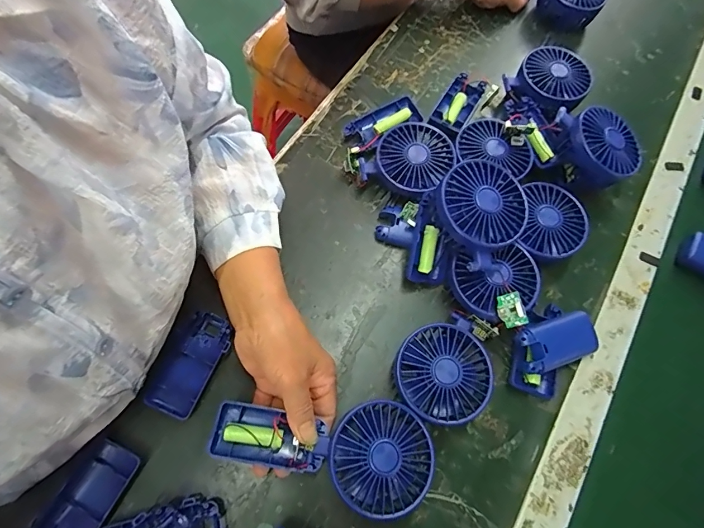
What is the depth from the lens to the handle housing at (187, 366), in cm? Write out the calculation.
Edges: (216, 315), (160, 411)
Actual size parallel to the image plane ~ 10.7 cm
Size in pixels = sqrt((216 - 160)**2 + (411 - 315)**2) = 111 px
Focal length ~ 400 px
Depth = focal length * actual size / size in pixels = 400 * 10.7 / 111 = 38.6 cm
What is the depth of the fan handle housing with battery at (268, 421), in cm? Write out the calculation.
Edges: (214, 426), (328, 448)
Actual size parallel to the image plane ~ 9.7 cm
Size in pixels = sqrt((328 - 214)**2 + (448 - 426)**2) = 116 px
Depth = focal length * actual size / size in pixels = 400 * 9.7 / 116 = 33.4 cm
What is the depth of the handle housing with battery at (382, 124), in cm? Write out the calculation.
Edges: (344, 142), (417, 108)
Actual size parallel to the image plane ~ 9.9 cm
Size in pixels = sqrt((417 - 344)**2 + (142 - 108)**2) = 81 px
Depth = focal length * actual size / size in pixels = 400 * 9.9 / 81 = 48.9 cm
